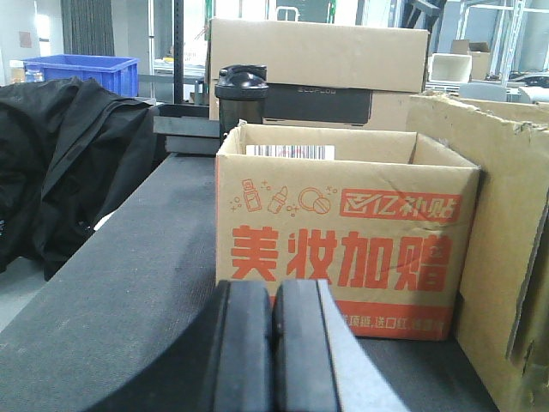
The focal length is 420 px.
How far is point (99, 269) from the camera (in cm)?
44.7
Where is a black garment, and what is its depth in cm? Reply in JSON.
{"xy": [77, 142], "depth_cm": 107.1}
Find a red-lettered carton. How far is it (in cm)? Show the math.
Position in the image: (364, 210)
Edges: (217, 222), (467, 239)
Size in the image = √((467 - 217)² + (239 - 222)²) = 251 px
Actual size ≈ 20.0 cm
Depth = focal length · actual size / size in the image = 420 · 20.0 / 251 = 33.5 cm
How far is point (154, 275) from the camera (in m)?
0.44
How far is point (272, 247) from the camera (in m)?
0.35
